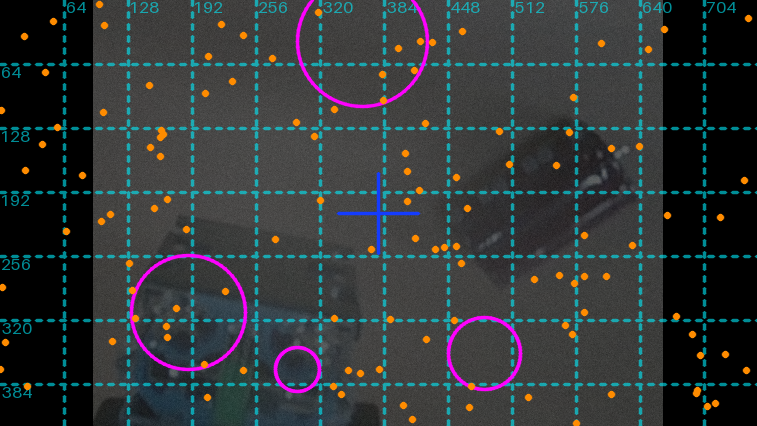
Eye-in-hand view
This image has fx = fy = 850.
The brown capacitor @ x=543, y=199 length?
0.053 m.
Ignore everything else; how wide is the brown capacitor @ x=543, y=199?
0.036 m.
